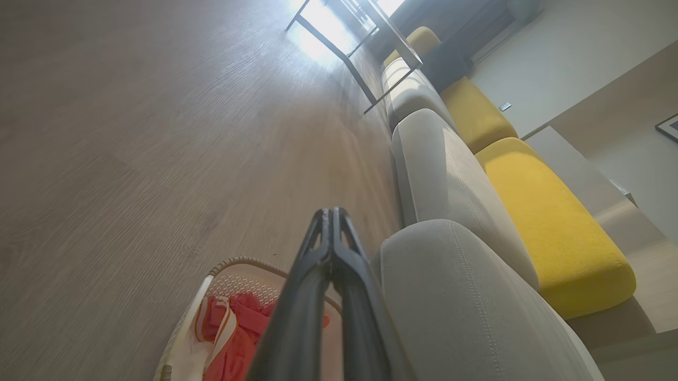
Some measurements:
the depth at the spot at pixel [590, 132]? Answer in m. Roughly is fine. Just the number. 2.2
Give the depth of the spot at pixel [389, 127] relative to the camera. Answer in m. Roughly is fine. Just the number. 1.9
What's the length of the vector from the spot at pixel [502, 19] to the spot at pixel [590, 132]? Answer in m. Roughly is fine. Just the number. 1.9
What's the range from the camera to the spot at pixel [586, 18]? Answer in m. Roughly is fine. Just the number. 2.5
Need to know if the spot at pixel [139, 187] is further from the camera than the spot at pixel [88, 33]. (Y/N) N
